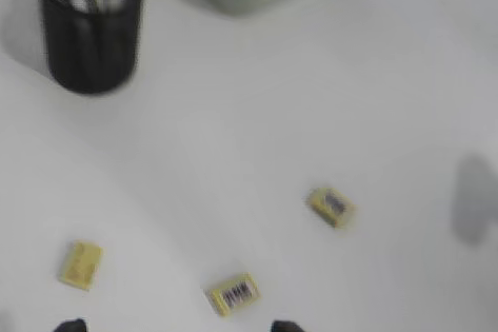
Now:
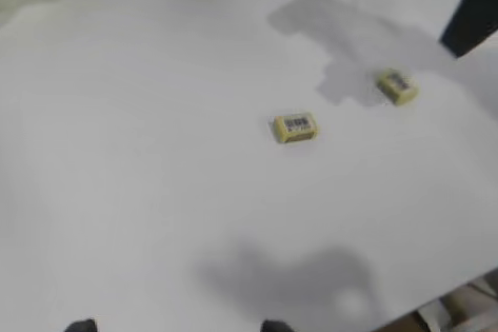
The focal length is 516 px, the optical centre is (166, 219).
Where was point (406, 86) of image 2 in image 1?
[343, 207]
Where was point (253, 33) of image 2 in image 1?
[162, 162]
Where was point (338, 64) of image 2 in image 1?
[264, 185]
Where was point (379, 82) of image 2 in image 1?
[312, 203]
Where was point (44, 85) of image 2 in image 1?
out of view
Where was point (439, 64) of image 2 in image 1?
[370, 156]
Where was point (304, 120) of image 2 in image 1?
[243, 286]
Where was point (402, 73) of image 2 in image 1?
[334, 179]
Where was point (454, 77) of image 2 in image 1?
[387, 171]
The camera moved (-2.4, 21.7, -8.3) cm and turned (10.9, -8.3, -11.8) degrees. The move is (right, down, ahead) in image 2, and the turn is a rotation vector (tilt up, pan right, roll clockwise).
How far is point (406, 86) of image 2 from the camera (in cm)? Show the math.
In image 1: (343, 207)
Lens distortion: small
Corrected for the turn = (343, 207) rotated by (-10.9, 8.3, 11.8) degrees = (424, 356)
Disparity in y = 356 - 86 = 270 px
Pixels from centre = 356 - 219 = 137 px
Depth = (focal length * move down - pixels from centre * move ahead) / disparity = (516 * 21.7 - 137 * (-8.3)) / 270 = (11197.2 - (-1137.1)) / 270 = 12334.3 / 270 = 45.7 cm
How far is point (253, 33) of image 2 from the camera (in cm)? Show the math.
In image 1: (162, 162)
Lens distortion: small
Corrected for the turn = (162, 162) rotated by (-10.9, 8.3, 11.8) degrees = (239, 268)
Disparity in y = 268 - 33 = 235 px
Pixels from centre = 268 - 219 = 49 px
Depth = (focal length * move down - pixels from centre * move ahead) / disparity = (516 * 21.7 - 49 * (-8.3)) / 235 = (11197.2 - (-406.7)) / 235 = 11603.9 / 235 = 49.4 cm
